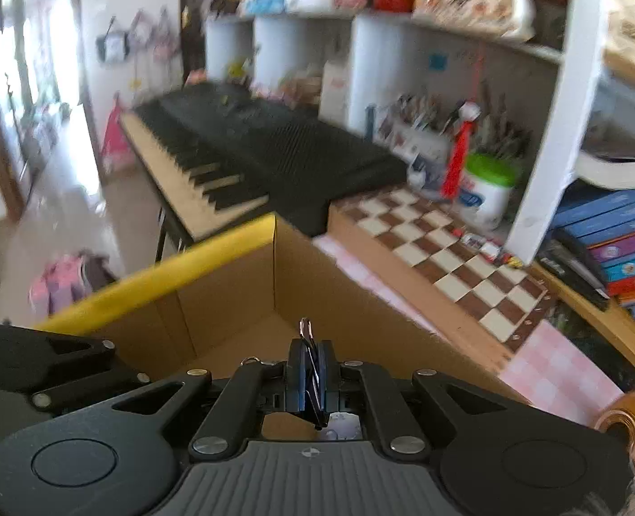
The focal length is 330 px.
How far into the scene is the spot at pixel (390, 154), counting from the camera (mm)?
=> Approximately 535 mm.
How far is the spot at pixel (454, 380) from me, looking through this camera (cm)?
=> Around 8.3 cm.
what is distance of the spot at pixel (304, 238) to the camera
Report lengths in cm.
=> Roughly 25.6 cm.
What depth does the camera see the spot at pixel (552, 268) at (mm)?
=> Estimated at 368 mm.
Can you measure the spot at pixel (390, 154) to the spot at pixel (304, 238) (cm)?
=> Best guess: 34.7 cm.
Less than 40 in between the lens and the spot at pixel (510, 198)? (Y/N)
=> Y
